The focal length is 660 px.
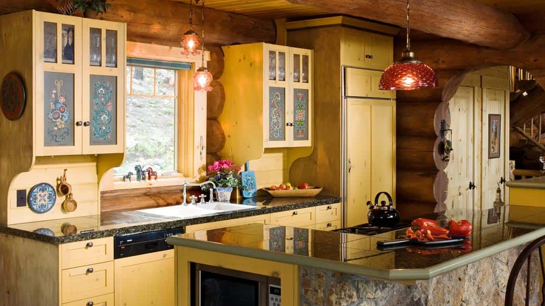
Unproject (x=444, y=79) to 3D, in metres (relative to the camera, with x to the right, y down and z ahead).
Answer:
(1.75, -0.75, 6.64)

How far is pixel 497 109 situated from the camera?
339 inches

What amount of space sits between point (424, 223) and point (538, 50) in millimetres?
3937

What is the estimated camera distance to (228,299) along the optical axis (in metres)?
3.05

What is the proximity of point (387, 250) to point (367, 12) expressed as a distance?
2292 millimetres

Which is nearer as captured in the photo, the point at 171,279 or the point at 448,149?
the point at 171,279

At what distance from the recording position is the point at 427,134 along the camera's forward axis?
675cm

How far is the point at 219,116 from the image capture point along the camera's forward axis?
589cm

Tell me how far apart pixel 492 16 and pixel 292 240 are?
3770mm

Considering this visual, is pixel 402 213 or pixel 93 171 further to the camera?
pixel 402 213

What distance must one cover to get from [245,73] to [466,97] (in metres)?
3.23

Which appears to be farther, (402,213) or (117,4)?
(402,213)

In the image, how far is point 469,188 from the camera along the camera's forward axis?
7.82 meters

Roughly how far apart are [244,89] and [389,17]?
1473 mm

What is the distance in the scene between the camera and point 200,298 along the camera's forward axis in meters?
3.16

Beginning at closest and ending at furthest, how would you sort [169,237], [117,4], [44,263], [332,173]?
[169,237]
[44,263]
[117,4]
[332,173]

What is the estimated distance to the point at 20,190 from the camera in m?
4.24

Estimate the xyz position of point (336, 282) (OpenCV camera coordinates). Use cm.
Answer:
(26, 53, 269)

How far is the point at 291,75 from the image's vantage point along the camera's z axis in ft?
19.4

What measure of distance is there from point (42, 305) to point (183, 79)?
226 cm

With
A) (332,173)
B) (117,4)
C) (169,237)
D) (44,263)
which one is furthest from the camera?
(332,173)

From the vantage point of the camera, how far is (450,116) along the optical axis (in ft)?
24.0

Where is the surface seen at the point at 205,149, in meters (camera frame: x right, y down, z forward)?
(-0.57, -0.03, 5.61)
